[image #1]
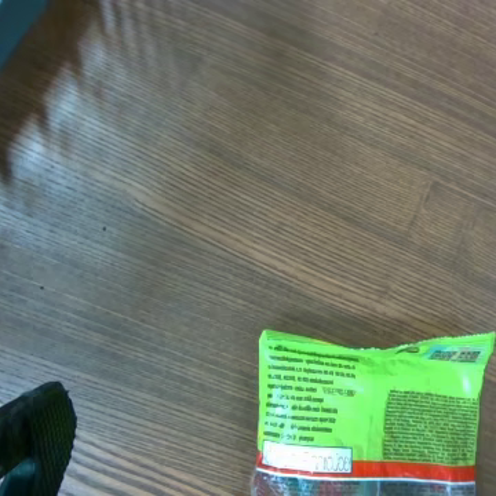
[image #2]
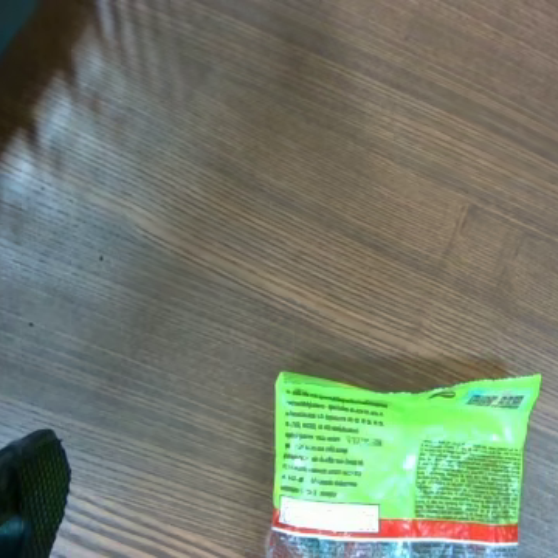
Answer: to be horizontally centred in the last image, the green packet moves left.
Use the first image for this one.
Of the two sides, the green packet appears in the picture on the right.
